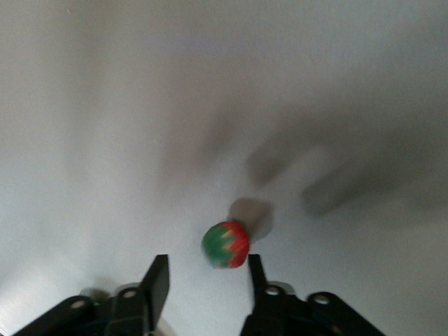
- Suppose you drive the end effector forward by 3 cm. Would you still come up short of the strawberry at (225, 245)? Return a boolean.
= false
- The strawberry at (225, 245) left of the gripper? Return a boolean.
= false
